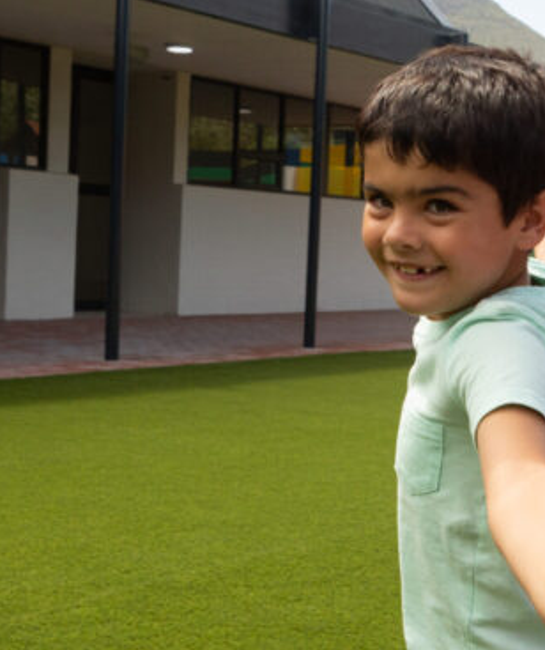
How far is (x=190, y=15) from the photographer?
12.9 meters

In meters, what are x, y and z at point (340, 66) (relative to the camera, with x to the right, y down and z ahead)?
(0.86, -3.24, 16.31)

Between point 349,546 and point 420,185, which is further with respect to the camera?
point 349,546

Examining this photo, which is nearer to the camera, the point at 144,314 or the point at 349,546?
the point at 349,546

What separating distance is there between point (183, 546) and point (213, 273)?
1262 cm

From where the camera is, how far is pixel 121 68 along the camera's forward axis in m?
11.0

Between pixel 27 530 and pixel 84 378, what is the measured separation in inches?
195

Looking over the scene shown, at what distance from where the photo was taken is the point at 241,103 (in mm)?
18371

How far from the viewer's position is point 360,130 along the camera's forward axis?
1.78m

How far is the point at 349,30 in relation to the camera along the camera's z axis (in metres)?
13.5

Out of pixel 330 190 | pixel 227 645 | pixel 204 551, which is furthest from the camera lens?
pixel 330 190

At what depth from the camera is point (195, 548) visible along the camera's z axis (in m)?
5.32

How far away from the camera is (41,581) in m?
4.80

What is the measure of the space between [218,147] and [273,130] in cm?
125

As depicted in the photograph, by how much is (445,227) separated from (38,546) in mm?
3962

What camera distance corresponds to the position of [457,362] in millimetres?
1615

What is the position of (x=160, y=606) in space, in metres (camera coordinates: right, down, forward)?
(-0.39, 0.98, 4.51)

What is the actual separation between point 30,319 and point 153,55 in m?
3.62

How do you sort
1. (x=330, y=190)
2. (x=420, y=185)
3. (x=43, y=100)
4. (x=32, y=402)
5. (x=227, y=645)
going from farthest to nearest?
(x=330, y=190)
(x=43, y=100)
(x=32, y=402)
(x=227, y=645)
(x=420, y=185)

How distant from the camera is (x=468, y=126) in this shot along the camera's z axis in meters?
1.63

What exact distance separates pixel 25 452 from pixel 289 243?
1198cm

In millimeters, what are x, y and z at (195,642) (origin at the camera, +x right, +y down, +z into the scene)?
(-245, 1011, 4129)

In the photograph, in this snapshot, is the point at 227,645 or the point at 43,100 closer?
the point at 227,645
